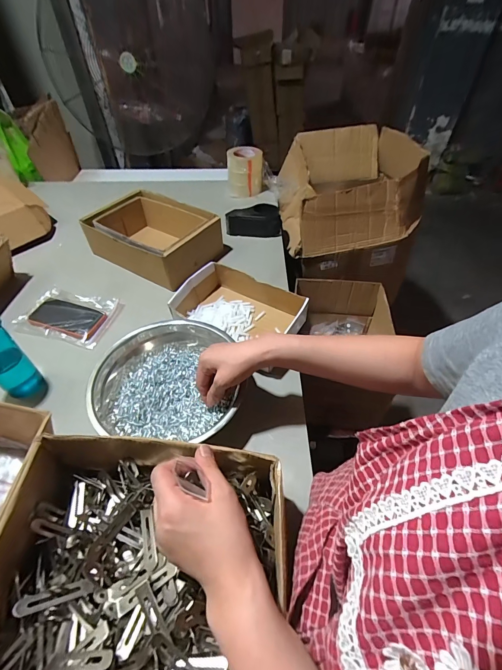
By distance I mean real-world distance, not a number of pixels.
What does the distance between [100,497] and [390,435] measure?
1.305 feet

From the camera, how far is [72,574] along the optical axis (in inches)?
14.75

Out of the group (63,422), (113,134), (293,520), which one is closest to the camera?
(293,520)

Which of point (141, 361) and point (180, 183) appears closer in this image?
point (141, 361)

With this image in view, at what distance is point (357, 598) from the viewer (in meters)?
0.204

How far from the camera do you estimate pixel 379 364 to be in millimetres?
432

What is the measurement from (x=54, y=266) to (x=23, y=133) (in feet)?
1.970

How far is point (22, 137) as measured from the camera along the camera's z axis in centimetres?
108.5

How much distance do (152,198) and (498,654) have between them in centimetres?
96.0

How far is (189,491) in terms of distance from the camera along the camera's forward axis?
11.96 inches

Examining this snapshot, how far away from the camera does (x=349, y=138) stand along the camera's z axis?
1057 mm

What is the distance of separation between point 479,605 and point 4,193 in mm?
1171

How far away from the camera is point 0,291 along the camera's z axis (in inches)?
30.31

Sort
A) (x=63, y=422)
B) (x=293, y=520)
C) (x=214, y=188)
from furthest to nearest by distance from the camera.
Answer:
(x=214, y=188) > (x=63, y=422) > (x=293, y=520)

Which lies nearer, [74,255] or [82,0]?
[74,255]

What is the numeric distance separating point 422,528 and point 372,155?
1.258 meters

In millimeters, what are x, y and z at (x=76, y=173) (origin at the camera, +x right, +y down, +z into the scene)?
(-722, -669, 1349)

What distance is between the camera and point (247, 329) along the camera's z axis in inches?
26.76

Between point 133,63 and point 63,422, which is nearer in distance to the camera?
point 63,422

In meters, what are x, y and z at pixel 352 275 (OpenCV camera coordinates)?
(0.318, -0.186, 1.020)

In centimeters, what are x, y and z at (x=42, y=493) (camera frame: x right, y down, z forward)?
(-26.1, 19.9, 40.8)

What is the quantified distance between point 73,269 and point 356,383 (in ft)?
2.515

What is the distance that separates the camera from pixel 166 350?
61.9 centimetres
